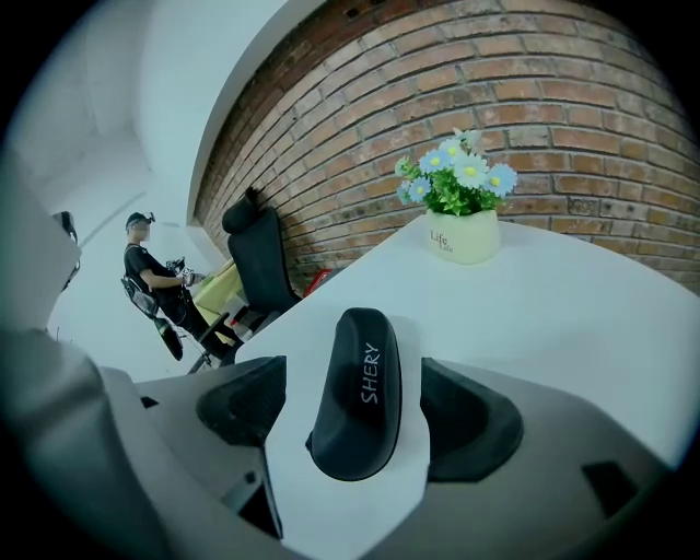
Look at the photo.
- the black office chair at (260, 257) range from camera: 0.793 m.
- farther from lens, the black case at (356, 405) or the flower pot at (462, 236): The flower pot.
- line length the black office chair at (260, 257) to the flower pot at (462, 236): 0.853 m.
